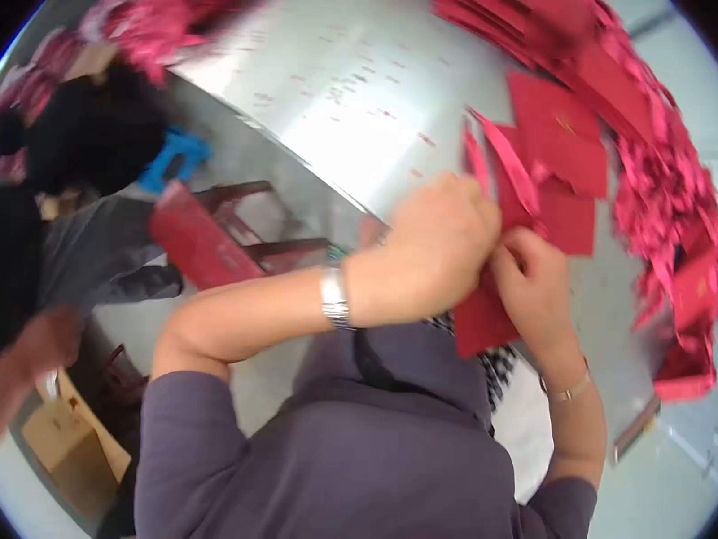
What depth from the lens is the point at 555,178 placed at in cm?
22.6

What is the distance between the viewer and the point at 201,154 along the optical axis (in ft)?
2.924

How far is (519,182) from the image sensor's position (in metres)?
0.221

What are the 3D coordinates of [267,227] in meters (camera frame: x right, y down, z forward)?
(-0.324, -0.150, 0.929)

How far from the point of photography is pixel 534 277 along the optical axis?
0.621 ft

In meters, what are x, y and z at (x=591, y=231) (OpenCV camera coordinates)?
(0.271, -0.048, 0.234)

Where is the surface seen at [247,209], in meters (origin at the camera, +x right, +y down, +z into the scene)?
(-0.408, -0.223, 0.934)

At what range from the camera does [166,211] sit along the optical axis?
0.527 metres

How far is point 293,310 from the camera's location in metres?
0.195

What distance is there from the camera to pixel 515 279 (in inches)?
7.74

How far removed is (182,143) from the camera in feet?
2.780

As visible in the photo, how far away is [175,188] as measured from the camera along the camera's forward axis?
52.1 centimetres
